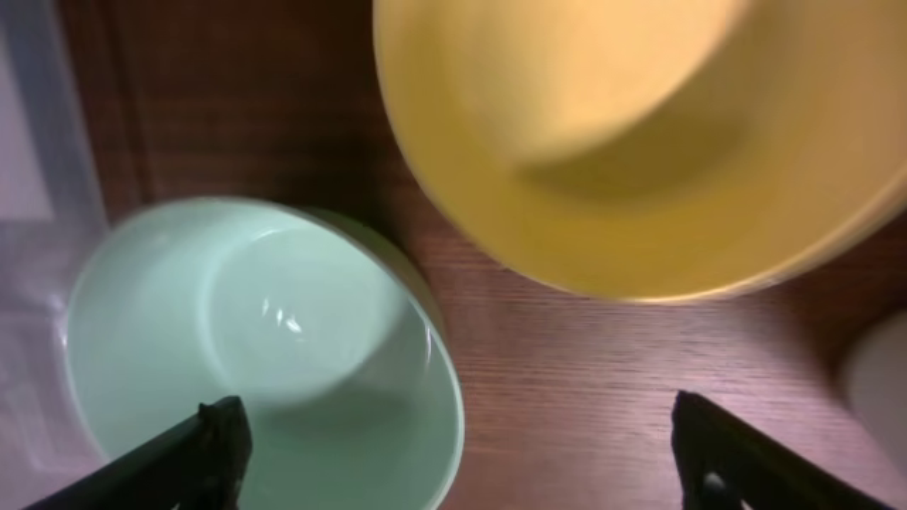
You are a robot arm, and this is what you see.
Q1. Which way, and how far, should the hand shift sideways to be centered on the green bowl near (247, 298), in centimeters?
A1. My estimate is 7.6 centimeters to the left.

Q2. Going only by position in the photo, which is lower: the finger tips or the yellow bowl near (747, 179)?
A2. In the photo, the finger tips appear lower than the yellow bowl near (747, 179).

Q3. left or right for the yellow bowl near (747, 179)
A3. Right, no doubt.

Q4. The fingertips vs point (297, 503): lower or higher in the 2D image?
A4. In the 2D image, the fingertips appear higher than point (297, 503).

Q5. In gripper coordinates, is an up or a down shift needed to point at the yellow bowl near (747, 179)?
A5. You'd move up.

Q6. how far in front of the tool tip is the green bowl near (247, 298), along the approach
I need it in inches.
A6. 3.0 inches ahead.

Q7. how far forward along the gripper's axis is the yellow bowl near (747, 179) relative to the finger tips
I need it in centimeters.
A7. The yellow bowl near (747, 179) is 5.3 centimeters ahead.

